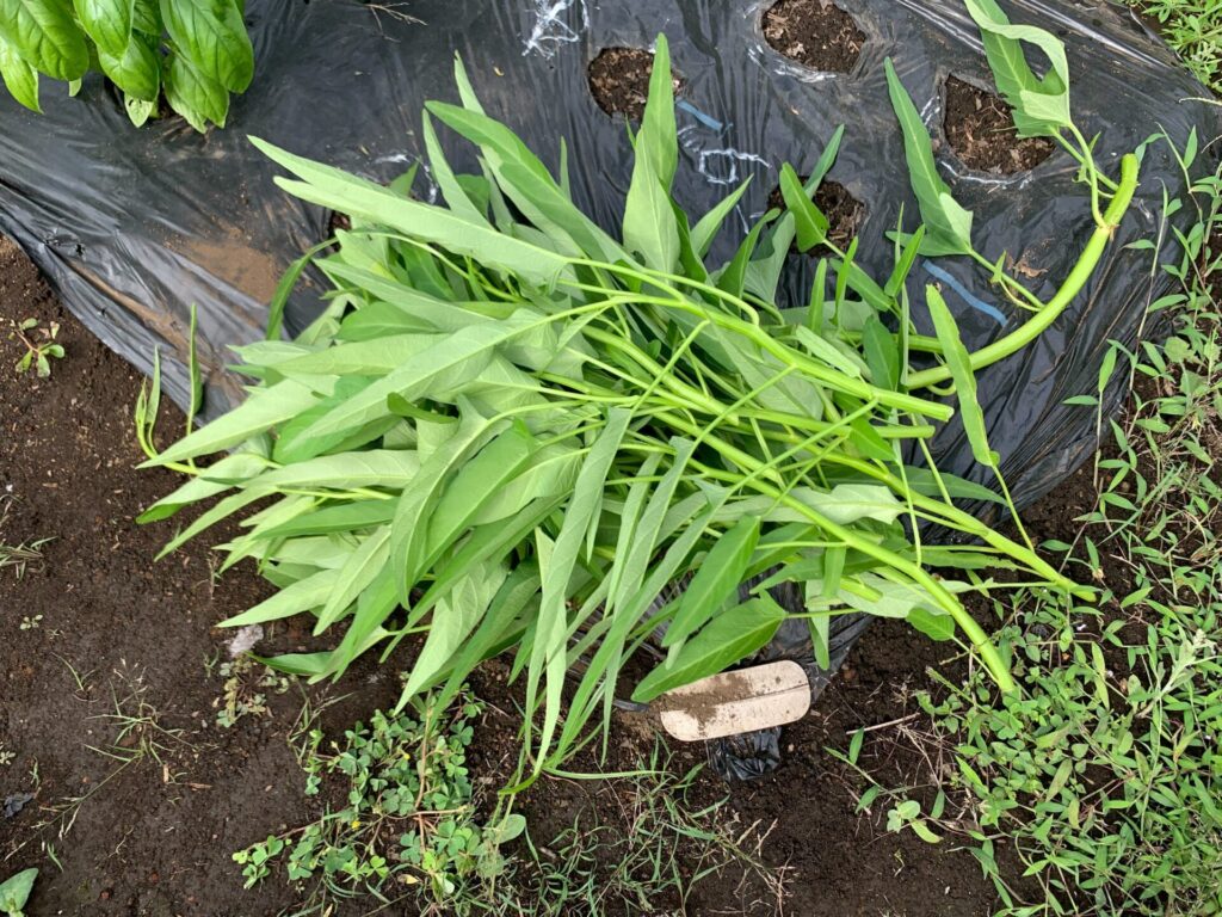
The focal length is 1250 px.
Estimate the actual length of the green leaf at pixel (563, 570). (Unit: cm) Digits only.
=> 19.0
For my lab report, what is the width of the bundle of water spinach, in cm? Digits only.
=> 37.6
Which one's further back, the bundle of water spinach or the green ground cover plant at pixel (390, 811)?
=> green ground cover plant
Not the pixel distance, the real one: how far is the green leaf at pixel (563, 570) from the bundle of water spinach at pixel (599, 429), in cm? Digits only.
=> 8.1
